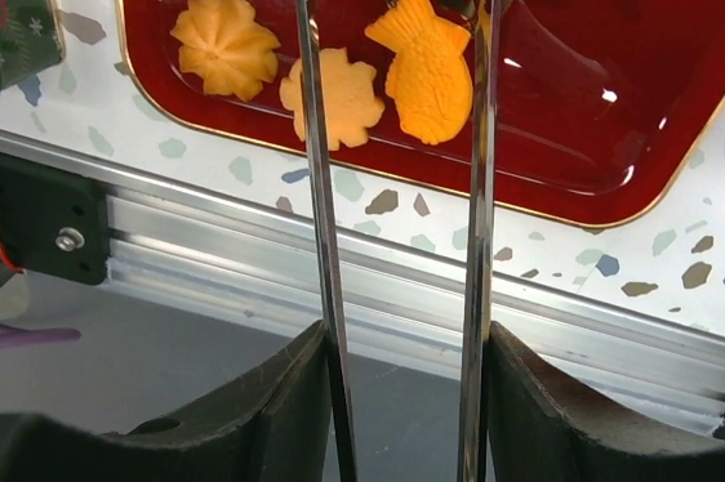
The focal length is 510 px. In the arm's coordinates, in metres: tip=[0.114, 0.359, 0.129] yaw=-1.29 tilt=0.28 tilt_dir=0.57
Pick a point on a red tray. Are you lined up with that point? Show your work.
Red tray: pixel (625, 52)
Spot straight below the gripper: (428, 184)
Error right in the picture ≈ 0.080 m
Error up in the picture ≈ 0.056 m
Picture right, in the arm's axes = (cos(yaw), sin(yaw)) = (cos(-1.29), sin(-1.29)) = (0.277, -0.961)
Picture up, in the arm's axes = (-sin(yaw), cos(yaw)) = (0.961, 0.277)
Move = error right × picture right + error up × picture up = 0.080 × (0.277, -0.961) + 0.056 × (0.961, 0.277) = (0.076, -0.061) m
New position = tip + move = (0.114, 0.359) + (0.076, -0.061) = (0.190, 0.298) m
Distance to move = √(0.076² + (-0.061)²) = 0.097 m
Lined up (within 0.02 m)? 0.097 ≥ 0.02, so no
